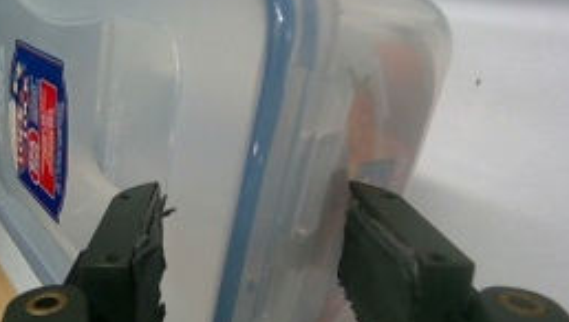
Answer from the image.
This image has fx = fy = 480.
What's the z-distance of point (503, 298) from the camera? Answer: Approximately 71 mm.
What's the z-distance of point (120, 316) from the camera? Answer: Approximately 67 mm.
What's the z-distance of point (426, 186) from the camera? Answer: Approximately 181 mm.
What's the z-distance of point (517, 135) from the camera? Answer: Approximately 177 mm.
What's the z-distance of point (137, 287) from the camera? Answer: Approximately 68 mm.
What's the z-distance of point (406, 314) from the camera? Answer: Approximately 75 mm.
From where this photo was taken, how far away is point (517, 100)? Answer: The depth is 184 mm.
